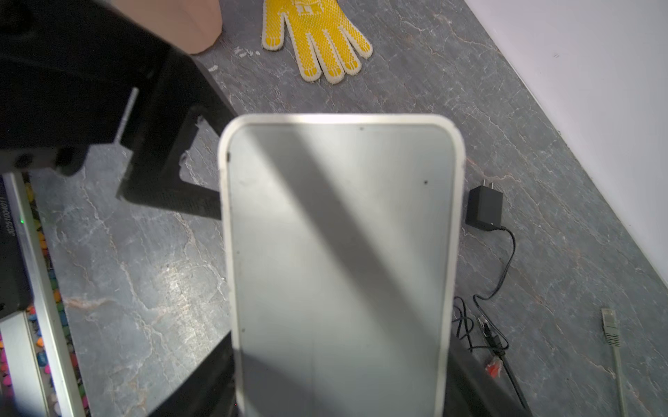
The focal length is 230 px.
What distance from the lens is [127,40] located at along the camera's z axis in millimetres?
78

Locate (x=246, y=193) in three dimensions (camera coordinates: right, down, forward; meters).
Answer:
(-0.026, -0.002, 0.068)

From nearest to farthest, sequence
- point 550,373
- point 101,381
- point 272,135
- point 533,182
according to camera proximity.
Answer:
point 272,135 < point 101,381 < point 550,373 < point 533,182

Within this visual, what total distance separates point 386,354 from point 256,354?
4.1cm

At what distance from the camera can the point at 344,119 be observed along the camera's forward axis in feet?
0.21

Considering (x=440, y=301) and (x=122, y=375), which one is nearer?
(x=440, y=301)

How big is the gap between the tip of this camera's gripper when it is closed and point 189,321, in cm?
23.7

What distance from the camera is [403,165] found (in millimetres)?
66

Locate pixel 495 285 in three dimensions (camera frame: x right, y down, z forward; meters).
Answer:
(0.211, 0.107, 0.313)

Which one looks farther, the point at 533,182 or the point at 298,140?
the point at 533,182

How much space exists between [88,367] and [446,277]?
1.148ft

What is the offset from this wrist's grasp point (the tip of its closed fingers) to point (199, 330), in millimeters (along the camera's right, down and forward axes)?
(-148, 82, 159)

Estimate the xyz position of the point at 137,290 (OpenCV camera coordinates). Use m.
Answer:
(-0.218, 0.092, 0.254)

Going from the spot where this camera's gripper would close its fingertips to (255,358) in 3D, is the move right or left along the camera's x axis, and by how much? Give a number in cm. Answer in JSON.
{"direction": "left", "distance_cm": 2.5}

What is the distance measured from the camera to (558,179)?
373 millimetres

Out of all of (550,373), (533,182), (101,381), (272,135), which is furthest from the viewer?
(533,182)

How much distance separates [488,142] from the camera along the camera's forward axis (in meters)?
0.37

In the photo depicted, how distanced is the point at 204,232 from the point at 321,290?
25.6 cm

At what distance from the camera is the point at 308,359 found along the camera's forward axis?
0.07 m

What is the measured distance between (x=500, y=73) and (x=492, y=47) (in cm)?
5.3

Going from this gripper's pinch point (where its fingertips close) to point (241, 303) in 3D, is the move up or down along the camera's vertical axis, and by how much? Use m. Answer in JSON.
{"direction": "up", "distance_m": 0.021}

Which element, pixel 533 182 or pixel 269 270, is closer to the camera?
pixel 269 270

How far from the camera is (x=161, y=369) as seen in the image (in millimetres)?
240

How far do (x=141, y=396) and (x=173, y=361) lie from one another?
0.04 meters

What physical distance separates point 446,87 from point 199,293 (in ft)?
1.47

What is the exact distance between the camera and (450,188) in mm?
67

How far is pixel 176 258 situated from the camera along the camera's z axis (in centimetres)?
26.7
